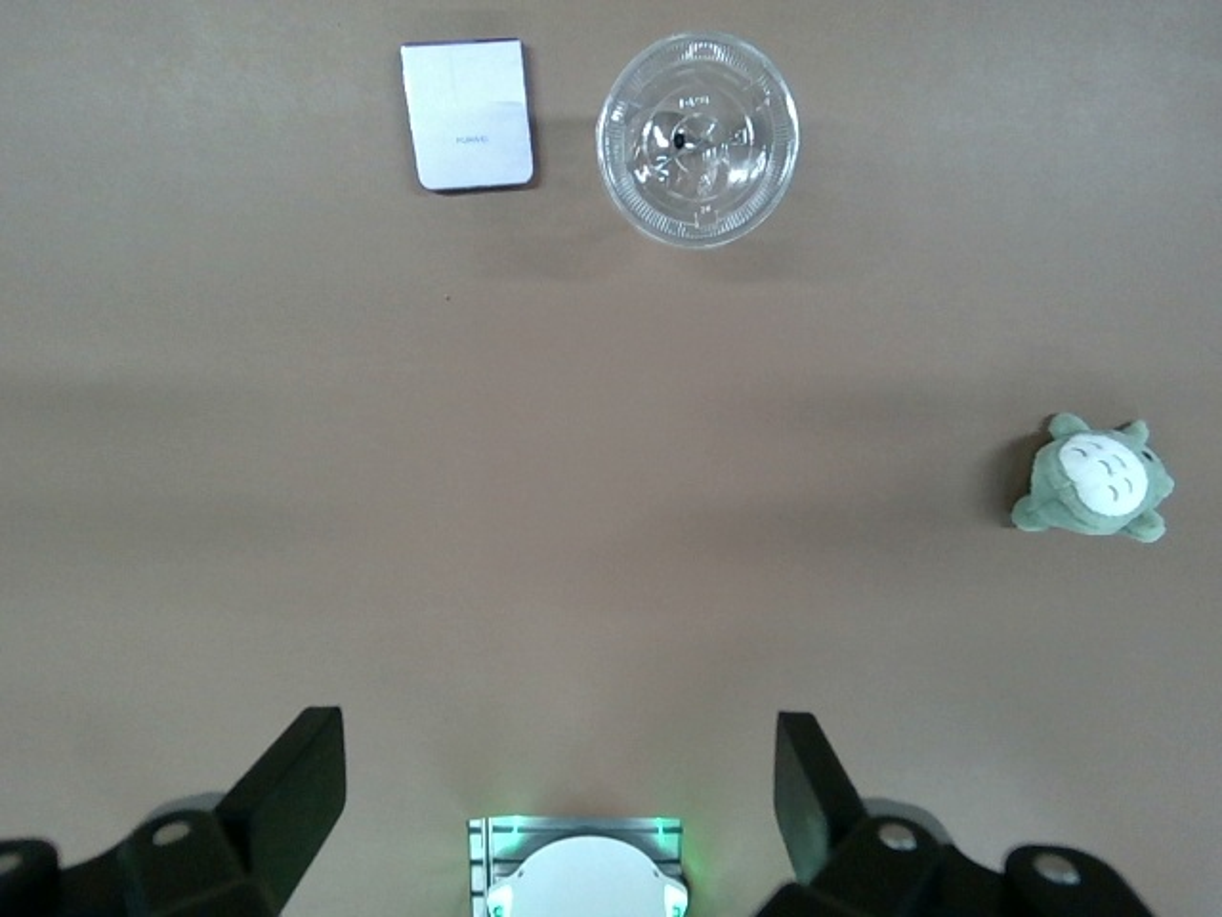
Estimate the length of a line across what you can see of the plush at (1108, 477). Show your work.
Real size: about 9.7 cm
Edge pixels: (1034, 470), (1172, 484)
Size in pixels = sqrt((1172 - 1034)^2 + (484 - 470)^2) = 139 px
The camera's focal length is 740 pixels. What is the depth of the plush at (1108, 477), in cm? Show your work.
Depth = focal length * real size / size in pixels = 740 * 9.7 / 139 = 51.6 cm
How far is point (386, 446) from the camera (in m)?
0.551
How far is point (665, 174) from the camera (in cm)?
36.4
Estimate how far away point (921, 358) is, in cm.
54.3
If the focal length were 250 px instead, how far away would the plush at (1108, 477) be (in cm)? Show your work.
Depth = focal length * real size / size in pixels = 250 * 9.7 / 139 = 17.4 cm
